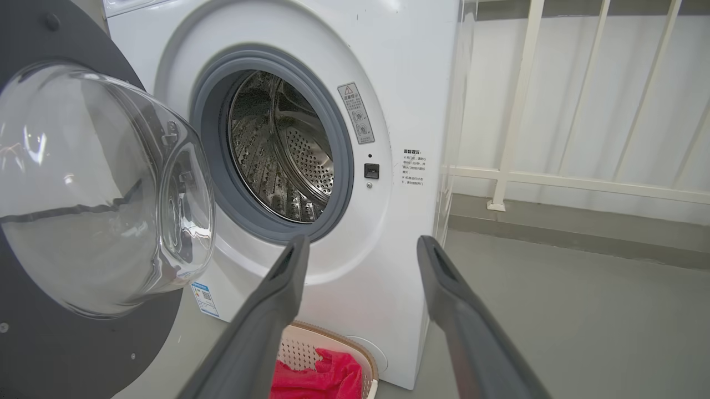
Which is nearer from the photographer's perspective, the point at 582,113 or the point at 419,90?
the point at 419,90

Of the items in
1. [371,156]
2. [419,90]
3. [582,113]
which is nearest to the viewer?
[419,90]

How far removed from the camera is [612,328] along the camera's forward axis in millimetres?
718

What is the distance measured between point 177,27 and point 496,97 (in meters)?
1.178

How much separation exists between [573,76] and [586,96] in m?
0.096

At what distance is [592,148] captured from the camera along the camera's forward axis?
1099 mm

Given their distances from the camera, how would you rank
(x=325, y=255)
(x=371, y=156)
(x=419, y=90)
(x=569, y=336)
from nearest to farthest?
(x=419, y=90), (x=371, y=156), (x=325, y=255), (x=569, y=336)

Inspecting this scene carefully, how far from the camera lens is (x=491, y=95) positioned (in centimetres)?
115.9

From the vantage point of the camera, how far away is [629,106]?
0.997 meters

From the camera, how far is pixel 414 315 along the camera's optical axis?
1.548 feet

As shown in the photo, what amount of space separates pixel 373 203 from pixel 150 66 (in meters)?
0.474

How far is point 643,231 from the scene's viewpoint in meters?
1.032

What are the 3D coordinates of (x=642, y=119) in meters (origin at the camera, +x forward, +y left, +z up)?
(0.928, -1.049, 0.377)

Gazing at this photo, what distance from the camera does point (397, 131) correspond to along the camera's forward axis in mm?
353

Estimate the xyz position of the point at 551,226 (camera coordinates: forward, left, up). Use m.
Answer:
(1.094, -0.811, -0.015)

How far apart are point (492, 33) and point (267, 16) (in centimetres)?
108.7

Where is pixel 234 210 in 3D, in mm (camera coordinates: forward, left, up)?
(572, 250, 26)

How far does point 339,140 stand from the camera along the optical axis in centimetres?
40.8

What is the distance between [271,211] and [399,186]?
1.215 feet

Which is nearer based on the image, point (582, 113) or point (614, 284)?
point (614, 284)

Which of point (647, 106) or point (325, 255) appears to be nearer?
point (325, 255)

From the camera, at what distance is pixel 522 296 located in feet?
2.785

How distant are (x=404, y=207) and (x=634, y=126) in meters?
1.148
